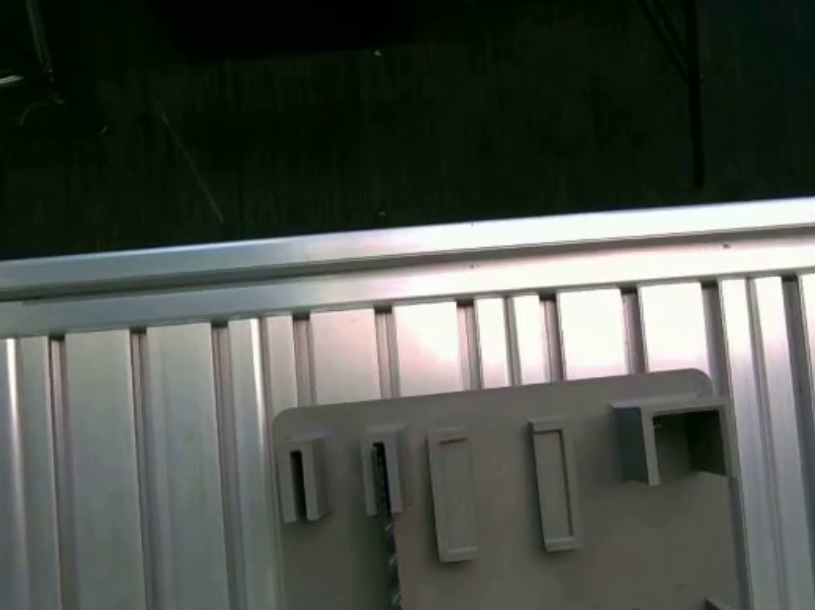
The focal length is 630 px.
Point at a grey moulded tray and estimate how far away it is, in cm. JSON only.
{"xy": [581, 496], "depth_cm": 29.0}
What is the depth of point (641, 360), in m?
0.30
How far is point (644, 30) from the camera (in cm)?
115.2
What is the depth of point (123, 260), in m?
0.30
